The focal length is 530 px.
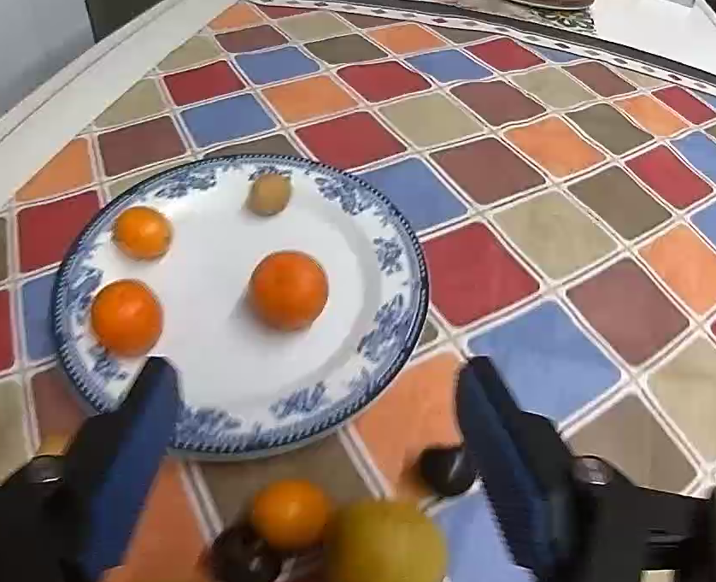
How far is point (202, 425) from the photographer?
0.234m

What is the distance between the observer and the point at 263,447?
0.225 metres

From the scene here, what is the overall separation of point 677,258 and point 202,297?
31.8 centimetres

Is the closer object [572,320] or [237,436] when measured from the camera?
[237,436]

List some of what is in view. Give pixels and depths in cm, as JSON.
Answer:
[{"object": "large round yellow-green fruit", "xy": [384, 554], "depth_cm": 17.2}]

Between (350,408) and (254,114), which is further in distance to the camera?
(254,114)

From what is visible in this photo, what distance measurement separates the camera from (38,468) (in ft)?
0.245

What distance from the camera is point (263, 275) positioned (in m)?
0.266

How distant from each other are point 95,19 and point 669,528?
877 millimetres

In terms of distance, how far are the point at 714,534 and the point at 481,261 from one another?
0.263 m

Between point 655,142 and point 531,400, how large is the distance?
12.02 inches

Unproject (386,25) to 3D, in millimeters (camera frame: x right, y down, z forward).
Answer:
(36, -298, 542)

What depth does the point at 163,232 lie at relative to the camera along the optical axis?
0.971 ft

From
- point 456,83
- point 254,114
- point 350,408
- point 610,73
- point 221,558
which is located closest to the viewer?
point 221,558

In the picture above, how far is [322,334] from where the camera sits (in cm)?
27.9

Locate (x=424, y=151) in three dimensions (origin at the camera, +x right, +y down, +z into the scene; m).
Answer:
(0.051, -0.105, 0.389)

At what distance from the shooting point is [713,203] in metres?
0.366

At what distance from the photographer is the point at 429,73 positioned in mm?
469
